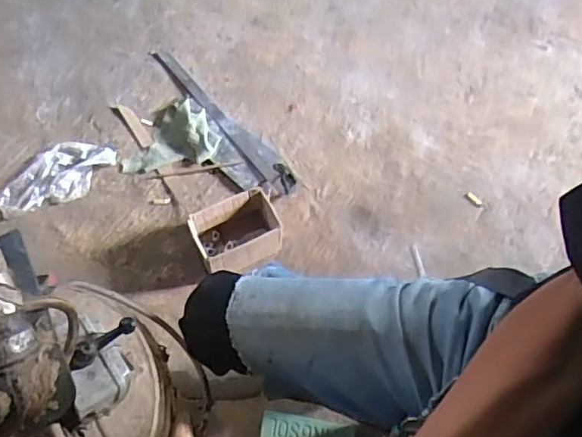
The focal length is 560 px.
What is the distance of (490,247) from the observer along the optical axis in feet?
3.855

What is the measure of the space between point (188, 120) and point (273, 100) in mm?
222

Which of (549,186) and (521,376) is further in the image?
(549,186)

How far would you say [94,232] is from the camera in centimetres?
112.7

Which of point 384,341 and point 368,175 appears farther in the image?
point 368,175

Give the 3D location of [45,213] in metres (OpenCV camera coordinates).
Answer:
(-0.512, -0.011, 1.140)

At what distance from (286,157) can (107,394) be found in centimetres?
82.5

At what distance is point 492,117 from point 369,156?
0.332m

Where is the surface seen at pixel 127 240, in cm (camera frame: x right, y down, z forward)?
(-33.3, 4.5, 112.0)

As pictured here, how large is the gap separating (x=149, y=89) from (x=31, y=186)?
35.8 cm

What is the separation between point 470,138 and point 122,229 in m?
0.815

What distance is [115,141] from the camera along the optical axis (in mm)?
1226

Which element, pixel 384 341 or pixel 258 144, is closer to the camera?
pixel 384 341

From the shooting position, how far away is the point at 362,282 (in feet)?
2.078

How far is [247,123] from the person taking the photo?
1.285 metres

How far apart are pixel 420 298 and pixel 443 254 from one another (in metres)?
0.588

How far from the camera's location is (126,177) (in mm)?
1190

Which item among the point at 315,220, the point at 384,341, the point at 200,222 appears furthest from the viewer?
the point at 315,220

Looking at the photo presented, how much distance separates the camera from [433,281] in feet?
2.021

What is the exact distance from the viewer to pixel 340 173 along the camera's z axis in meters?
1.230

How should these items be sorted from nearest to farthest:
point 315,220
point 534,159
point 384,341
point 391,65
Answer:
1. point 384,341
2. point 315,220
3. point 534,159
4. point 391,65

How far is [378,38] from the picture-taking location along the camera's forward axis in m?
1.491

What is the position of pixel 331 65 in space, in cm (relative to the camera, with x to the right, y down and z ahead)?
(10.1, -38.8, 141.9)
